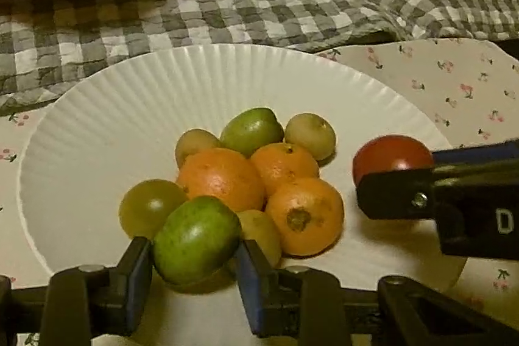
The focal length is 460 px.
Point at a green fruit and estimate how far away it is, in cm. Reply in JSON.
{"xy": [199, 237], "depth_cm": 14.4}
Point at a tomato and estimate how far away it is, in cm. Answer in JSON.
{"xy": [391, 151], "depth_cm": 17.3}
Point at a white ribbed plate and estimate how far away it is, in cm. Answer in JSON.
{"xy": [111, 135], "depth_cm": 23.3}
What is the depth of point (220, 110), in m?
0.27
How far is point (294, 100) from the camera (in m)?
0.27
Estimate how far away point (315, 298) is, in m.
0.09
